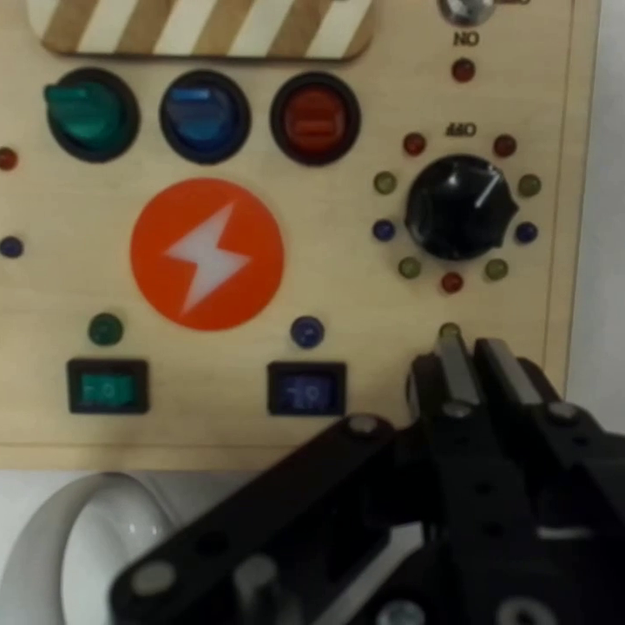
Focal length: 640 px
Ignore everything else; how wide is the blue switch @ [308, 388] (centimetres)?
2.1 cm
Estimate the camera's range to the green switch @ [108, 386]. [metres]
0.170 m
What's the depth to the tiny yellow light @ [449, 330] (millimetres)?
168 mm
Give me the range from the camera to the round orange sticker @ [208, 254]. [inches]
6.5 in
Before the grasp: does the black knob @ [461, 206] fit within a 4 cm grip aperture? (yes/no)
yes
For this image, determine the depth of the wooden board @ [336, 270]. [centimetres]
16.6 cm
